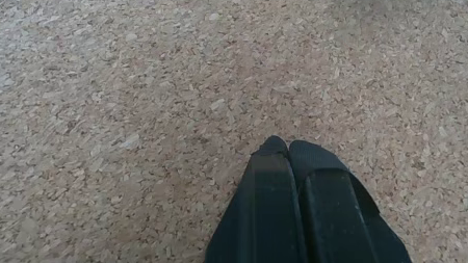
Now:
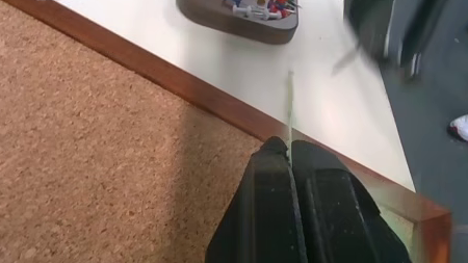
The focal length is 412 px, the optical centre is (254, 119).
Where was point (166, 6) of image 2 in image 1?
out of view
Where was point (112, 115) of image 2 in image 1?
out of view
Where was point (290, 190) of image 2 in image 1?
on the gripper
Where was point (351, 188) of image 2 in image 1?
on the gripper
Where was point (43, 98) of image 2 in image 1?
out of view
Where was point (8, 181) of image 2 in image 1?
out of view
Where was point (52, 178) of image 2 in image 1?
out of view
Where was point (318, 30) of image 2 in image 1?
out of view
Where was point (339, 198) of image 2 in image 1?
on the gripper
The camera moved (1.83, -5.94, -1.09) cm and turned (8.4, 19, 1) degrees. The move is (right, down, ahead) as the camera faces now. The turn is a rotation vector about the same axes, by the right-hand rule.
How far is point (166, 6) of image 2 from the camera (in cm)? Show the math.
Match in image 1: out of view, so can't triangulate
Depth by eye ≈ 29.3 cm
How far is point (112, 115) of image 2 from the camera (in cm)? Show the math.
Match in image 1: out of view, so can't triangulate
Depth by eye ≈ 19.0 cm
